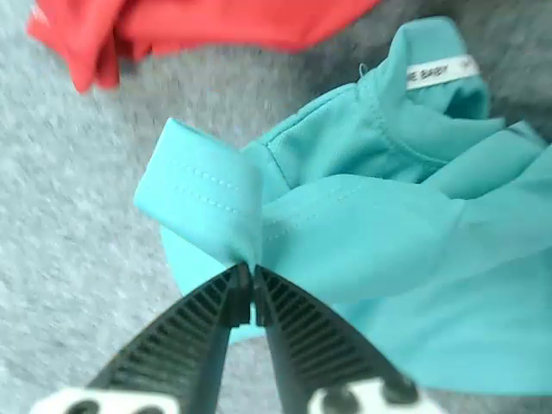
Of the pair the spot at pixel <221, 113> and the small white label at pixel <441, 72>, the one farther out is the spot at pixel <221, 113>.
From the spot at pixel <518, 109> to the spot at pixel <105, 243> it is 26.0 cm.
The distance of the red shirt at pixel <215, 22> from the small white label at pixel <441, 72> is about 11.0 cm.
